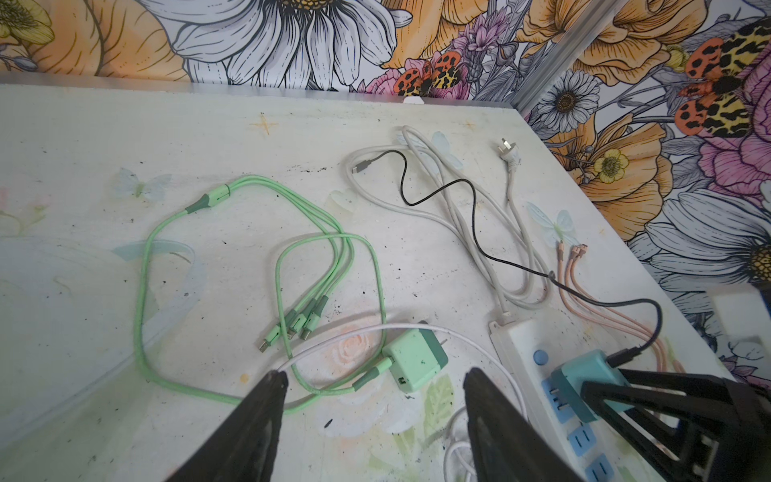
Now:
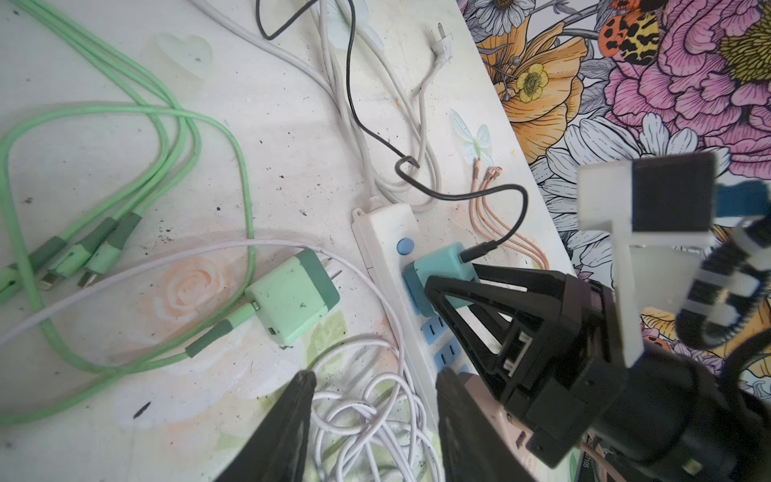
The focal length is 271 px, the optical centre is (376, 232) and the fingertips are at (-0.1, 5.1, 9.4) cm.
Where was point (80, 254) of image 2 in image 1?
[303, 319]
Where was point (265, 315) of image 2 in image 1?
[398, 366]
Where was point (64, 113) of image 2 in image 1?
[294, 242]
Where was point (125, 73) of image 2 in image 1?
[318, 217]
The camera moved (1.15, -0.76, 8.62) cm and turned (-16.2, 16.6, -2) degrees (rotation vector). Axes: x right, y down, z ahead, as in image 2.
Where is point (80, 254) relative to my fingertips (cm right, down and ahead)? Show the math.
In image 1: (303, 319)
Lens distortion: small
With the camera's turn undone = (303, 319) rotated by (16.2, -16.6, 2) degrees = (213, 241)
Parallax in x = 213 - 80 = 133 px
Pixels from centre = 213 - 376 = -163 px
Depth = (focal length * move right - pixels from centre * move ahead) / parallax = (271 * 1.15 - (-163) * 8.62) / 133 = (311.65 - (-1405.06)) / 133 = 1716.71 / 133 = 12.9 cm
Right of the camera = (x - centre x) * depth / focal length = (80 - 376) * 12.9 / 271 = -14.1 cm
Down from the camera = (y - centre y) * depth / focal length = (254 - 232) * 12.9 / 271 = 1.0 cm
From the fingertips = (right, down, depth) - fingertips = (-14.1, 1.0, 12.9) - (-0.1, 5.1, 9.4) = (-14.0, -4.1, 3.5) cm
Between the fingers? no
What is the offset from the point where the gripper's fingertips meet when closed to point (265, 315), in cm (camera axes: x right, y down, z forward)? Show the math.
In image 1: (398, 366)
Lens distortion: small
With the camera's turn undone = (398, 366) rotated by (16.2, -16.6, 2) degrees = (317, 281)
Parallax in x = 317 - 265 = 52 px
Pixels from centre = 317 - 376 = -59 px
Depth = (focal length * move right - pixels from centre * move ahead) / parallax = (271 * 1.15 - (-59) * 8.62) / 52 = (311.65 - (-508.58)) / 52 = 820.23 / 52 = 15.8 cm
Right of the camera ≈ -6.4 cm
Down from the camera ≈ 4.5 cm
From the fingertips = (right, down, depth) - fingertips = (-6.4, 4.5, 15.8) - (-0.1, 5.1, 9.4) = (-6.3, -0.6, 6.4) cm
Between the fingers? no
